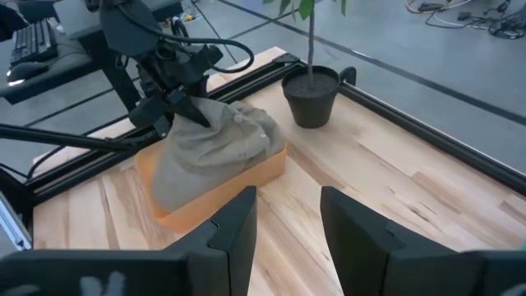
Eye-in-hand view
So is the tan hat at pixel 215,147 closer to the fingertips, or the potted plant at pixel 312,97? Answer: the tan hat
Find the depth of the orange block at pixel 246,178. In millimetres, please. Answer: about 468 mm
Which way is the orange block at pixel 246,178 from the fingertips, left or right, and how far (millimetres)? Answer: left: 42 mm
